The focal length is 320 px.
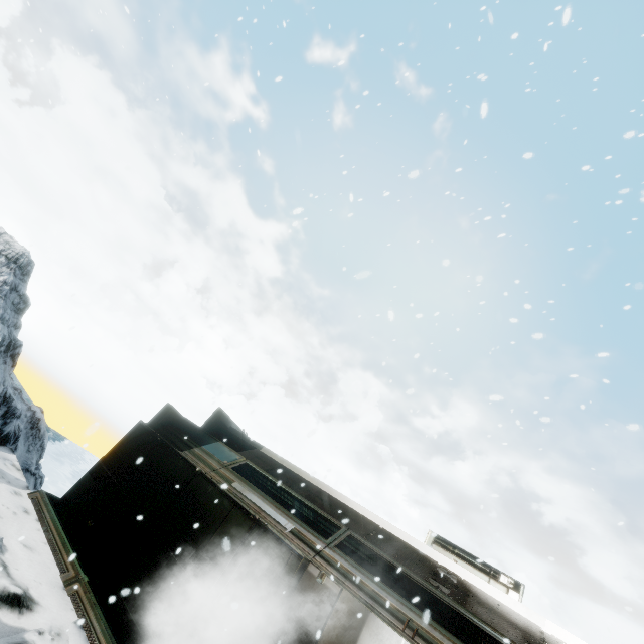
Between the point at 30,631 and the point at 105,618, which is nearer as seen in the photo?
the point at 30,631

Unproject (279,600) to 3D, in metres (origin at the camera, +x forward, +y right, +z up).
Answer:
(5.53, -0.73, -4.78)

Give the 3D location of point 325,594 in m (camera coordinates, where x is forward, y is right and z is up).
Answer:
(5.54, 0.06, -4.68)

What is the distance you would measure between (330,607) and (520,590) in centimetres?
672

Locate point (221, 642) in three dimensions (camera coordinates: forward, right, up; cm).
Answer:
(536, -167, -534)

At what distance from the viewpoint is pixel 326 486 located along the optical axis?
9922 mm

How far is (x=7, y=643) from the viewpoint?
174 inches

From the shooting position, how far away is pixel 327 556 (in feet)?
20.3

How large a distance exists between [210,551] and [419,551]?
15.8ft

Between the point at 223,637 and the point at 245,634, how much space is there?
1.29 ft

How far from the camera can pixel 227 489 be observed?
7773 mm

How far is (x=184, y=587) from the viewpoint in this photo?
6.20m

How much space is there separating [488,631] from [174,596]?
5.78 m

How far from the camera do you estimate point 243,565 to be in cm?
614

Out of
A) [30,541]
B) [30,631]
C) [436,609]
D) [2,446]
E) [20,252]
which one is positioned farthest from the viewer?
[20,252]

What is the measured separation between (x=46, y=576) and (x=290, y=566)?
4.65 m

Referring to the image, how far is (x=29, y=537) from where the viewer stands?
680cm

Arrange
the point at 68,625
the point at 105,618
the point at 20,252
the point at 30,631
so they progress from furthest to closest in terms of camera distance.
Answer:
1. the point at 20,252
2. the point at 105,618
3. the point at 68,625
4. the point at 30,631

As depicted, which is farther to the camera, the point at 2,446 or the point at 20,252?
the point at 20,252

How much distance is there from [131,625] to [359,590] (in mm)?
4365

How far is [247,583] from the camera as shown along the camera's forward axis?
589cm

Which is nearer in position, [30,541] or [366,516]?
[30,541]

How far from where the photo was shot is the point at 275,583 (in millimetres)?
5734
